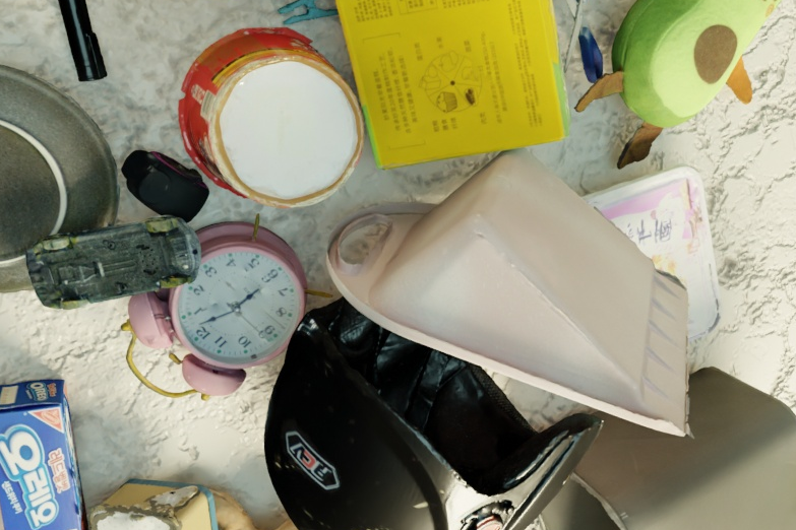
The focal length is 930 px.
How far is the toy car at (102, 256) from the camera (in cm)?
68.2
